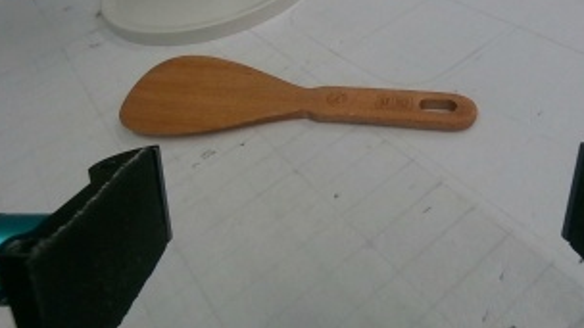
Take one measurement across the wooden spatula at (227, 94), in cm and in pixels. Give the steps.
True size ≈ 18.7 cm
Opposite edges: (127, 97), (413, 91)
Apparent size = √((413 - 127)² + (97 - 91)²) = 286 px
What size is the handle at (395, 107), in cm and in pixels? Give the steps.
True size ≈ 9.2 cm
Opposite edges: (310, 102), (475, 113)
Apparent size = √((475 - 310)² + (113 - 102)²) = 165 px
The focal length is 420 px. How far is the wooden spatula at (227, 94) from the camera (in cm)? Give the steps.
Distance from the camera = focal length × true size / apparent size = 420 × 18.7 / 286 = 27.5 cm
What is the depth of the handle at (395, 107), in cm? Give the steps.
Distance from the camera = focal length × true size / apparent size = 420 × 9.2 / 165 = 23.4 cm
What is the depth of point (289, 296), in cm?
17.9
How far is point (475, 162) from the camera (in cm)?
21.0
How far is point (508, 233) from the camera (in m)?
0.182
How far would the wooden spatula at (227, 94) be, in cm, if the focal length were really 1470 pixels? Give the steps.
Distance from the camera = focal length × true size / apparent size = 1470 × 18.7 / 286 = 96.1 cm
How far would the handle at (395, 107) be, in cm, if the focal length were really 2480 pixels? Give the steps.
Distance from the camera = focal length × true size / apparent size = 2480 × 9.2 / 165 = 138.3 cm
